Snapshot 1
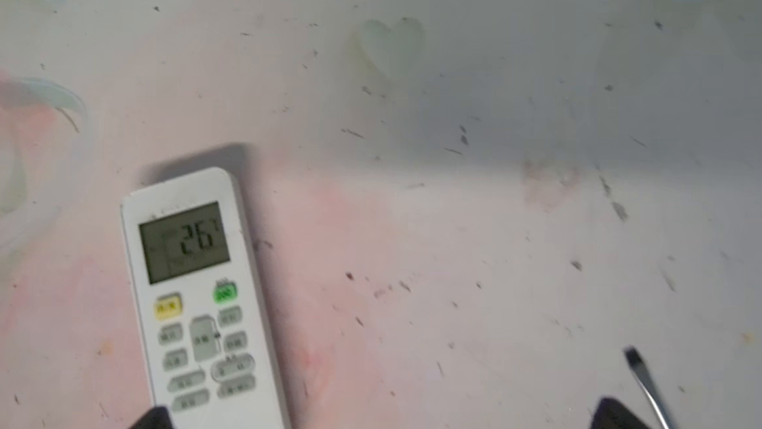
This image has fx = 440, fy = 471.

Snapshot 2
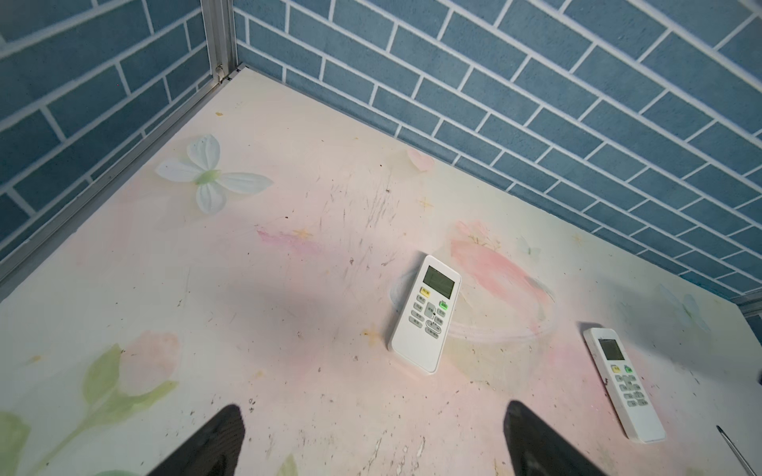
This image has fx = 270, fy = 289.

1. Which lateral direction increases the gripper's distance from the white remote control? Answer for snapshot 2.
Left
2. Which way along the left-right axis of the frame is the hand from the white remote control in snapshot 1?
Right
